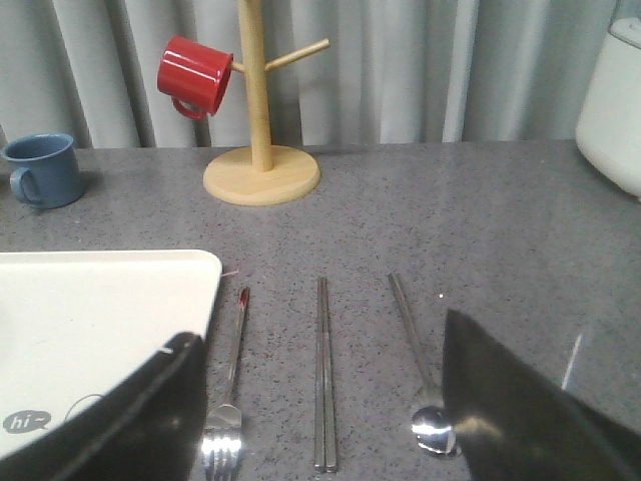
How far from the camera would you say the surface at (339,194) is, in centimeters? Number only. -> 59.6
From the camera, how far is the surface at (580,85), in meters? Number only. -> 0.680
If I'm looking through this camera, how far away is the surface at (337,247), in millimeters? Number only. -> 508
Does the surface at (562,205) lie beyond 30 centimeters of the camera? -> yes
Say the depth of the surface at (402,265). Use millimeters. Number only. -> 481
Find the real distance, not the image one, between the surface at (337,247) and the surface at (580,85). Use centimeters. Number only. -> 43.6
